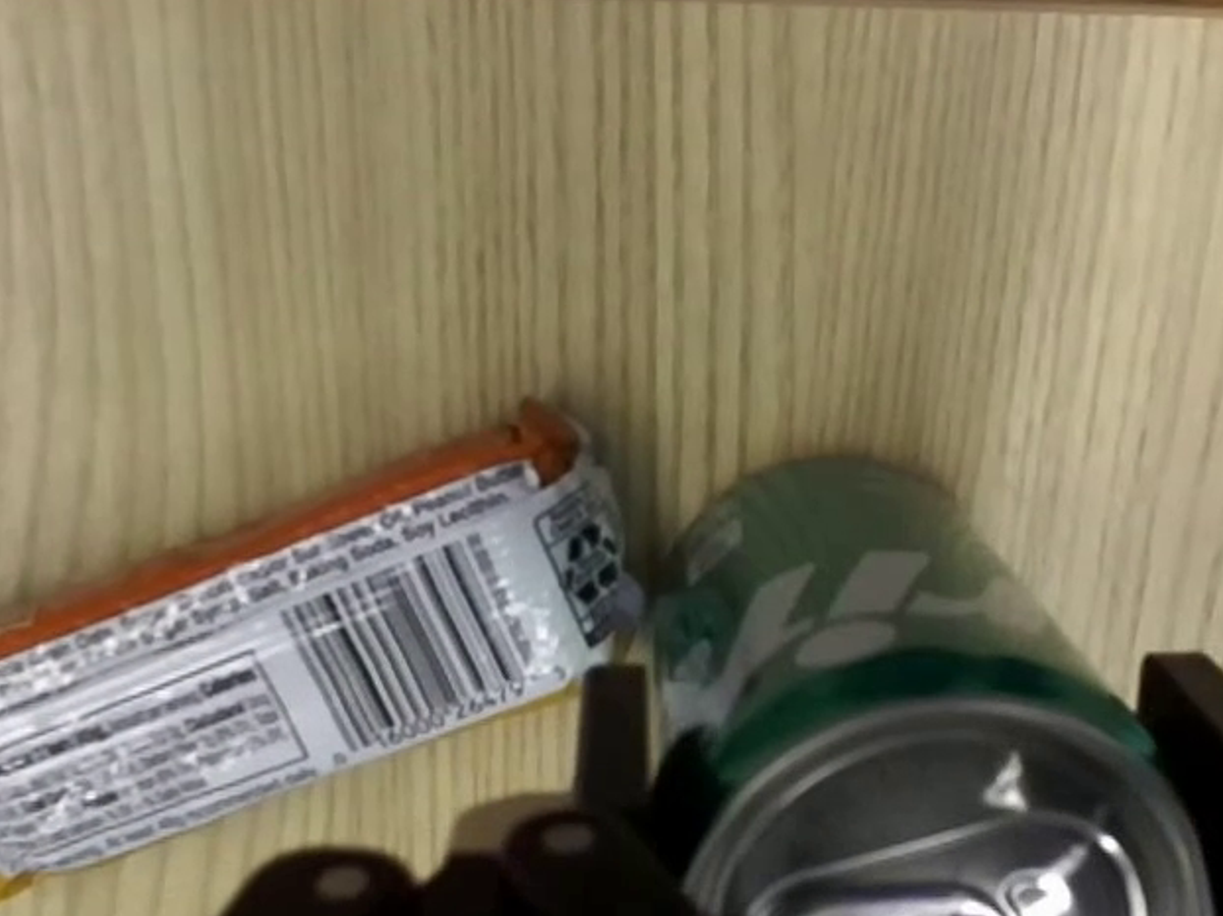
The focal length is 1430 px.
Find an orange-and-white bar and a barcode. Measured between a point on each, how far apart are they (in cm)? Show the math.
Orange-and-white bar: at (118, 744), depth ≈ 21.5 cm
Barcode: at (415, 641), depth ≈ 21.0 cm
Offset in the image plane ≈ 4.8 cm
Depth offset = 21.5 - 21.0 = 0.5 cm
Straight-line distance = √(offset in the image plane² + depth offset²) = √(4.8² + 0.5²) = 4.8 cm
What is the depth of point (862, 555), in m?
0.176
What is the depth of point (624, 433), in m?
0.230
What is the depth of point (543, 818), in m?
0.127
